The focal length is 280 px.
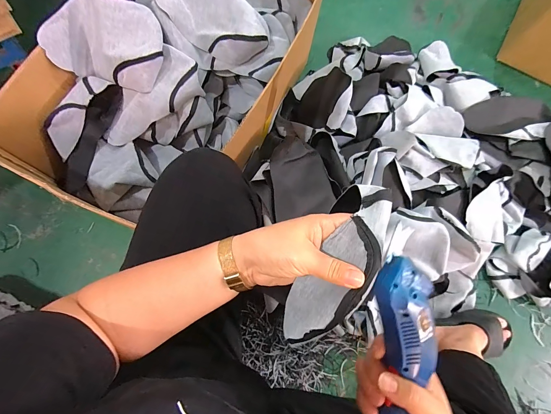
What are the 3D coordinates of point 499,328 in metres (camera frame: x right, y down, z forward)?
(0.560, 0.304, 0.698)

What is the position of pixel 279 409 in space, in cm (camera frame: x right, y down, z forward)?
(0.5, 25.1, 34.7)

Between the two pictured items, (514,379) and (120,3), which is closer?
(120,3)

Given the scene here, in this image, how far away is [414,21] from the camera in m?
1.05

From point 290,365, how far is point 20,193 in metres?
0.87

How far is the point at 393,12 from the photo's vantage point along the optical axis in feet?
3.41

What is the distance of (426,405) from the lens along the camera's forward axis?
24.8 cm

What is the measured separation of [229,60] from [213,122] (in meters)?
0.15

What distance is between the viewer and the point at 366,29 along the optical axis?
1079 mm

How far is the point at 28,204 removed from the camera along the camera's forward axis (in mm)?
787

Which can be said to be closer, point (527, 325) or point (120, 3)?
point (120, 3)

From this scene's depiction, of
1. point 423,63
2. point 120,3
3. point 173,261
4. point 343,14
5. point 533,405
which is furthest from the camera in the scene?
point 343,14

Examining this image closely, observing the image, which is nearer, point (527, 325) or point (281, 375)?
point (281, 375)

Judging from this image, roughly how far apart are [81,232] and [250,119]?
0.57m

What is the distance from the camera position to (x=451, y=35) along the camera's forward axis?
1063 millimetres

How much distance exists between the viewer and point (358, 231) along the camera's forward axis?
10.34 inches

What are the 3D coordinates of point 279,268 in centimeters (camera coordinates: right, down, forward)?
(0.4, 5.7, 25.8)

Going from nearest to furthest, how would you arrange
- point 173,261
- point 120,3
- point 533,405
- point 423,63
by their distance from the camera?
point 173,261
point 120,3
point 533,405
point 423,63

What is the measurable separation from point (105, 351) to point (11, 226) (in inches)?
28.95

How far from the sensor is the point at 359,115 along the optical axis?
773 millimetres

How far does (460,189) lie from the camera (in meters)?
0.73

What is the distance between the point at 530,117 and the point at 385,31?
57.3 cm

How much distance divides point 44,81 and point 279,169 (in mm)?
519
